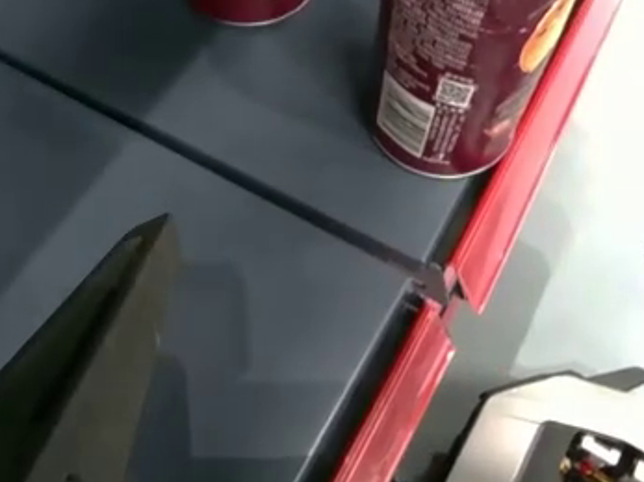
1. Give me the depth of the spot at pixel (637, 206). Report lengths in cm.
Somewhere near 121.5 centimetres.
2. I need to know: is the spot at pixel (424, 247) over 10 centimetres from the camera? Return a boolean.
True
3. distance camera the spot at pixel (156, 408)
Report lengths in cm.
Depth: 22.5 centimetres.
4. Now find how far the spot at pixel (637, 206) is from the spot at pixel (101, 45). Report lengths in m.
It's about 1.185 metres.
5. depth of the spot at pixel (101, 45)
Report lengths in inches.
About 11.7 inches from the camera.
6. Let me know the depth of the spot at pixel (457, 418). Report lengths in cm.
I'd say 105.9 centimetres.
